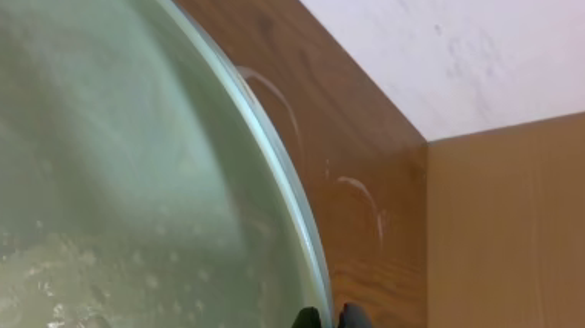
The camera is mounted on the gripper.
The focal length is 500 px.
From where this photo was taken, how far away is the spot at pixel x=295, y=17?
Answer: I'd estimate 61.6 cm.
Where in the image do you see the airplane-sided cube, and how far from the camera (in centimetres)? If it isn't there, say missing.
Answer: missing
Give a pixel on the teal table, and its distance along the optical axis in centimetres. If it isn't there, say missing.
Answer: missing
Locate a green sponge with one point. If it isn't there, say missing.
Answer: missing
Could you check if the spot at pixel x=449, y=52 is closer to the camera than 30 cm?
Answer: No.
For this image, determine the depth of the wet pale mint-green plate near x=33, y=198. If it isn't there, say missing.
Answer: I'd estimate 12.9 cm.
